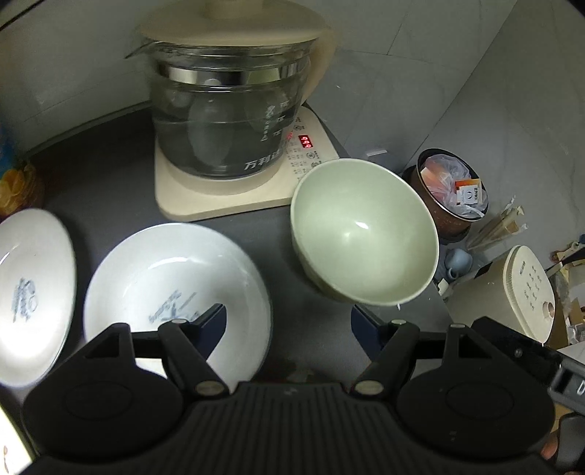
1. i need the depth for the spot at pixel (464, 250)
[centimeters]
approximately 63.6 cm
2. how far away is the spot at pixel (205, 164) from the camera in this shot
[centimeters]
approximately 22.6 cm
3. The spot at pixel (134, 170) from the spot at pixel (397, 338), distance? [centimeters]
approximately 33.2 cm
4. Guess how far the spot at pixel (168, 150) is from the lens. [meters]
approximately 0.229 m
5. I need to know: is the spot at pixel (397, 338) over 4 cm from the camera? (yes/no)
yes
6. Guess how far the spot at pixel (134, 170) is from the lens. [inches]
approximately 11.4 in
